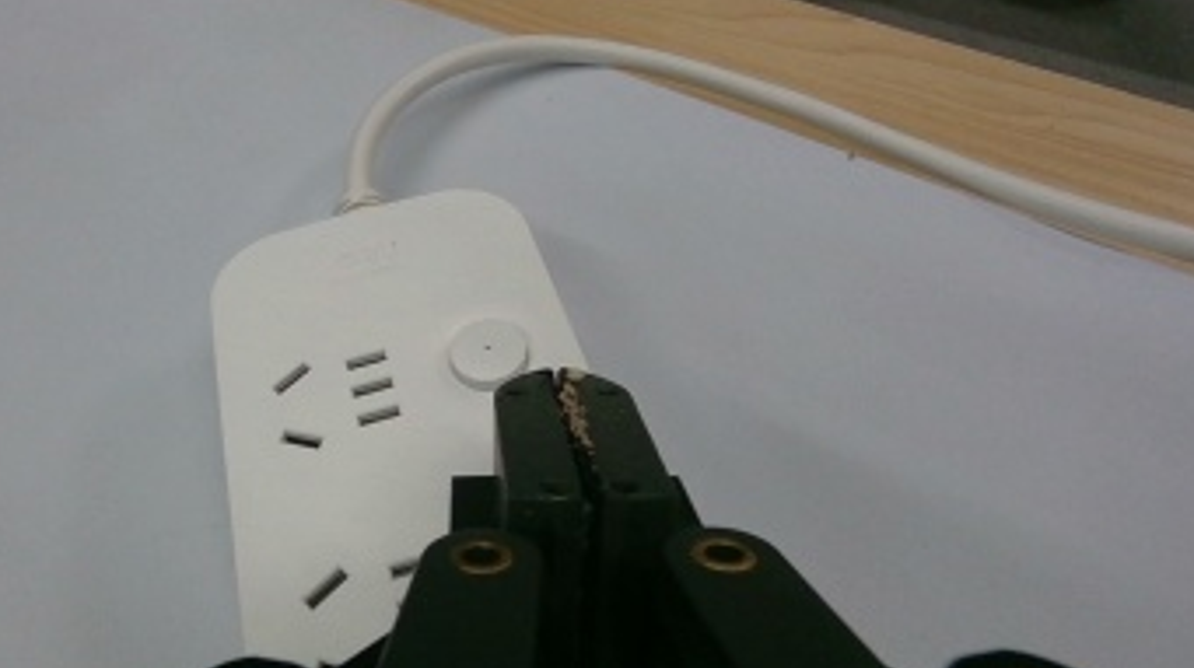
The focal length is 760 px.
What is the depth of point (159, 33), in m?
0.265
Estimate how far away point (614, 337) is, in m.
0.178
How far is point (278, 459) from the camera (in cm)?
13.2
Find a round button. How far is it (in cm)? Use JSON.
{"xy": [488, 347], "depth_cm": 13.9}
